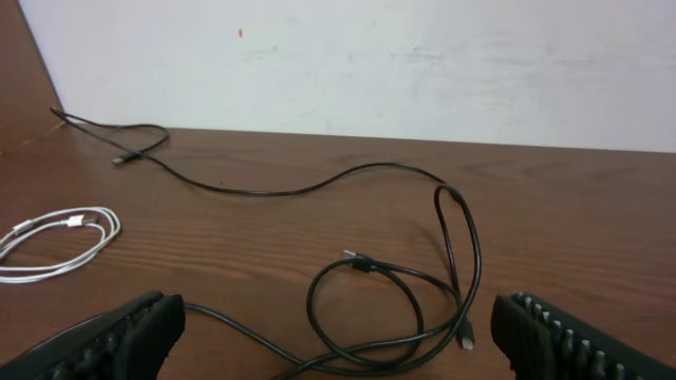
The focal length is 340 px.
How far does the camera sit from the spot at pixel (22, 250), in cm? Estimated at 35.0 cm.
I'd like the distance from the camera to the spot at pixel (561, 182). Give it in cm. The camera is 49.8 cm from the spot at pixel (561, 182).
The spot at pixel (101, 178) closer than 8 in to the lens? No.
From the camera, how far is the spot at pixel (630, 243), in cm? Approximately 38.5 cm.
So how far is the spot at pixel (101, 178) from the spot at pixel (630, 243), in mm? That's roughly 672 mm.
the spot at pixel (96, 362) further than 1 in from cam Yes.
